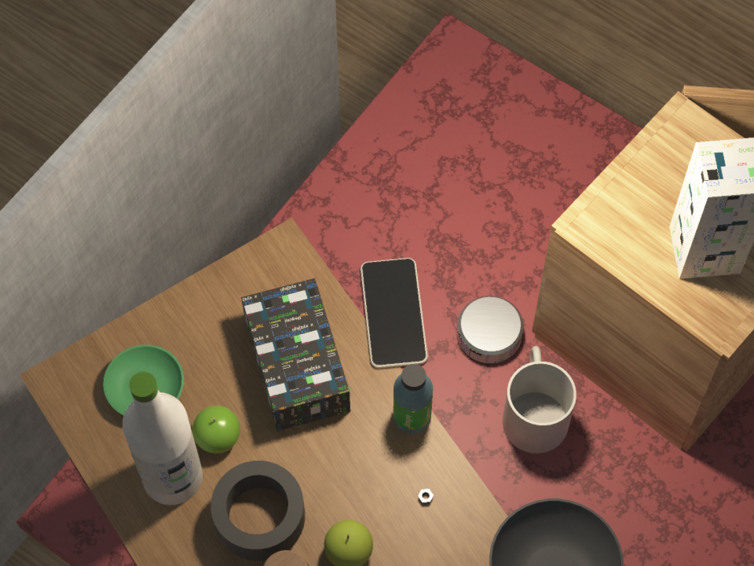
what is distance of the bottle near (161, 442) to the camera
2.00 metres.
Hey, which is nearer the camera, the bowl near (138, 362) or the spot at (287, 76)?
The bowl near (138, 362).
Length of the straight line joining the bowl near (138, 362) and the can near (490, 329)?
0.46 metres.
What's the as-the-crow-flies distance from the spot at (302, 354) to the bottle near (161, 442)?
0.26 metres.
What distance separates the can near (490, 329) from the camera?
2.24 metres.
Has the spot at (558, 384) got more than 3.4 metres of space between it and the camera?
No.
How far does the spot at (176, 413) lie from the point of view of this shot?
2.00 metres.
Estimate how far from the lens the spot at (376, 278) is.
2.30 metres.
